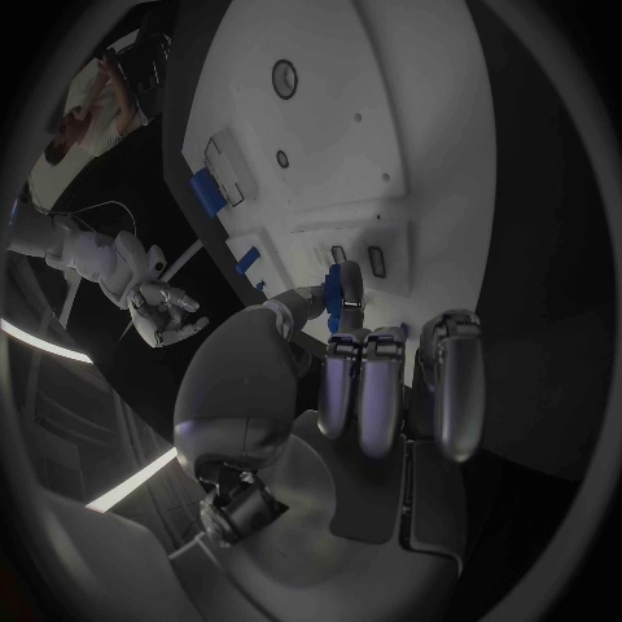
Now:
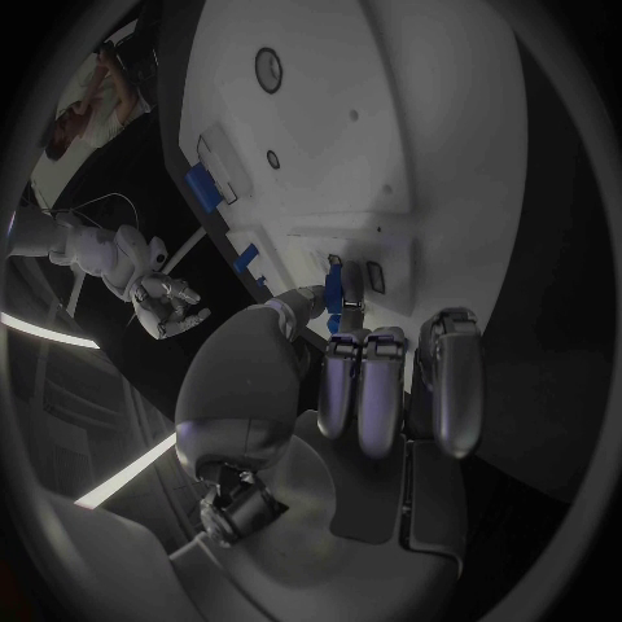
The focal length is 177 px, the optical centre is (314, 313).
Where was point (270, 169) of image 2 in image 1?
[278, 168]
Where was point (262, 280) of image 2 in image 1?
[261, 285]
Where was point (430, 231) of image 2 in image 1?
[423, 213]
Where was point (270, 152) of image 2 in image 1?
[280, 152]
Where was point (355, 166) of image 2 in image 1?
[358, 160]
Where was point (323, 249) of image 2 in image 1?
[326, 242]
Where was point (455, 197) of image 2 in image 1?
[442, 181]
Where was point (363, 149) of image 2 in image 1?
[365, 146]
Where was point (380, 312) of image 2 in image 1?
[380, 300]
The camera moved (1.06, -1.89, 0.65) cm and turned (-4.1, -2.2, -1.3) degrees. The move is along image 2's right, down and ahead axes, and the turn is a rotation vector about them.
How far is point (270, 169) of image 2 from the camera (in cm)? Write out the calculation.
Match in image 1: (278, 168)
Lens distortion: too large to triangulate
Depth ≈ 11.4 cm
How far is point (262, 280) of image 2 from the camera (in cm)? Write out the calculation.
Match in image 1: (261, 285)
Lens distortion: small
Without the rotation = (261, 285) rotated by (4.1, 2.2, 1.3) degrees = (268, 271)
Parallax in y = 271 - 280 = -9 px, too small to triangulate
Depth ≈ 30.5 cm
